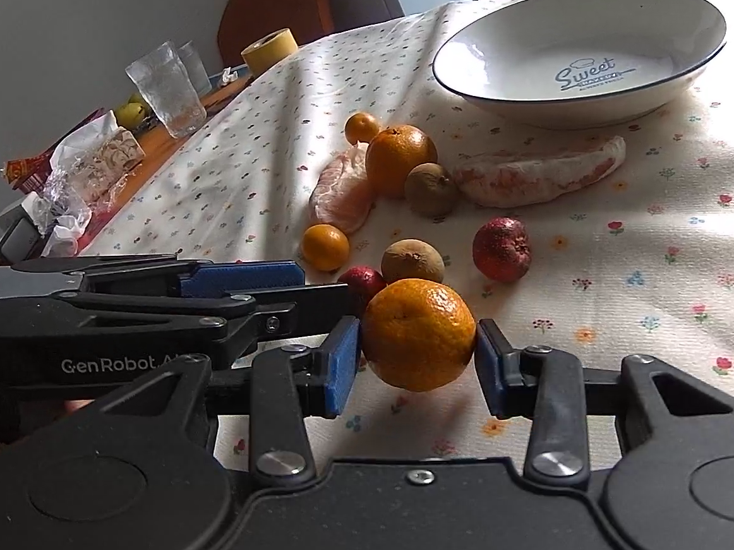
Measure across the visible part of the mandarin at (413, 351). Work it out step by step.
Real size ≈ 3.3 cm
Opposite edges: (404, 389), (431, 281)
Apparent size = √((431 - 404)² + (389 - 281)²) = 111 px
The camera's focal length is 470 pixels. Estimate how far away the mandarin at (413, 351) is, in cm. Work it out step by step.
Depth = focal length · real size / apparent size = 470 · 3.3 / 111 = 14.0 cm
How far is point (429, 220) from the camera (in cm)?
24.4
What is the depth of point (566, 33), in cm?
34.8
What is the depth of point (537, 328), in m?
0.17
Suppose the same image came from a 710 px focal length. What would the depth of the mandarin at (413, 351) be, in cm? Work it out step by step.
Depth = focal length · real size / apparent size = 710 · 3.3 / 111 = 21.1 cm
